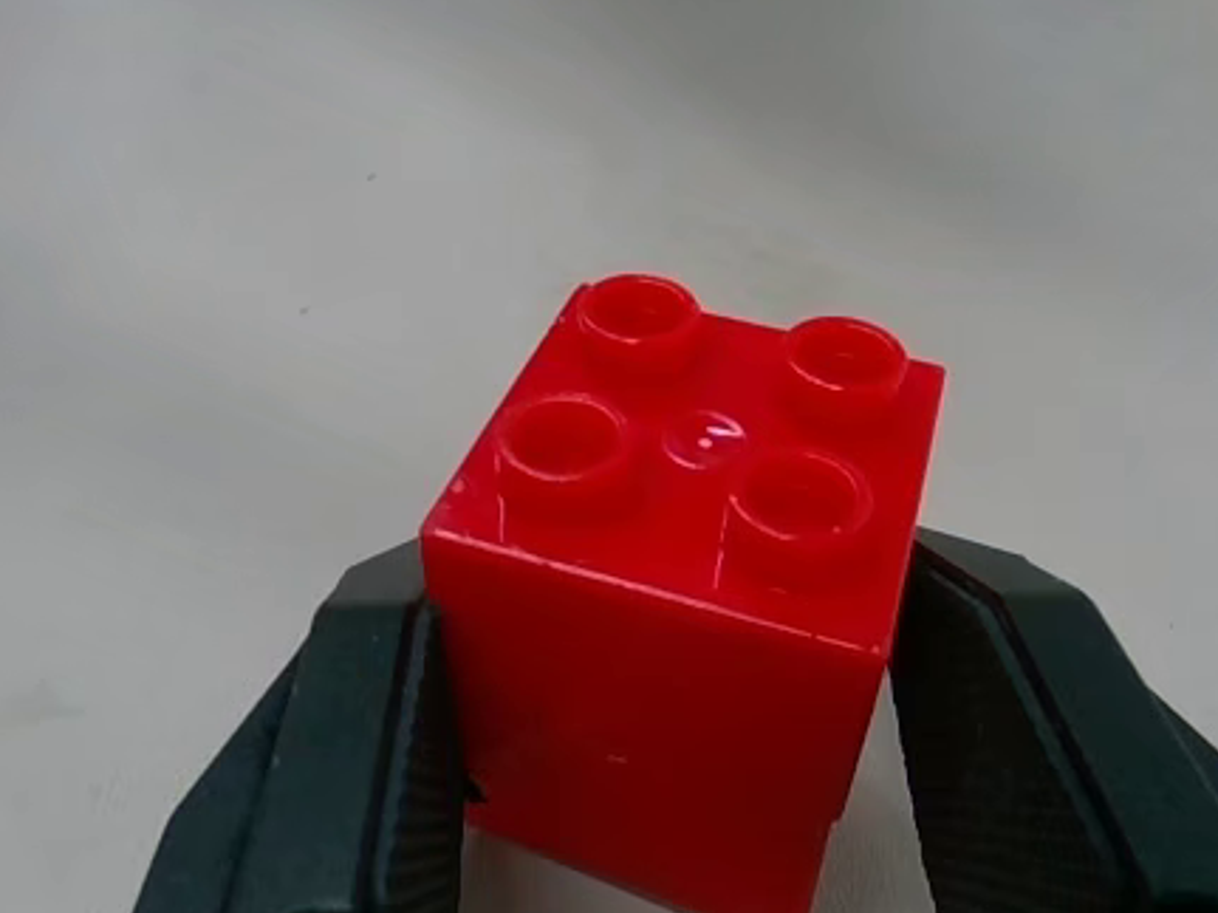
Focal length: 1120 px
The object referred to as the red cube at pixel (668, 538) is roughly 2 in long.
